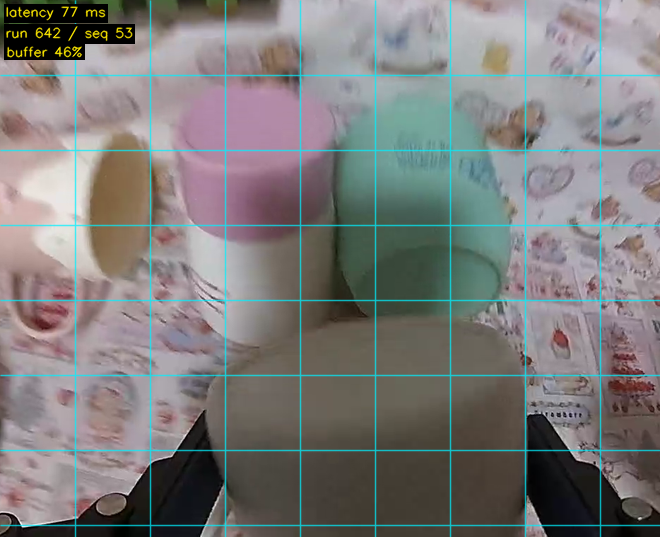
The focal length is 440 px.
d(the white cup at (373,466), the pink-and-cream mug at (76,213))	0.177 m
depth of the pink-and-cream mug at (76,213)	0.180 m
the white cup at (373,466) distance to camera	0.075 m
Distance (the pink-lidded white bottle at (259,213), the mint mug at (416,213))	0.063 m
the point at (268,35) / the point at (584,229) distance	0.250 m
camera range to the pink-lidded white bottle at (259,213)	0.159 m
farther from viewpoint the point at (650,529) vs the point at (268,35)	the point at (268,35)
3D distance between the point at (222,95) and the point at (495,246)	0.134 m
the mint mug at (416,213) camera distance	0.176 m
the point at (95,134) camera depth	0.197 m
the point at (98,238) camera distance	0.194 m
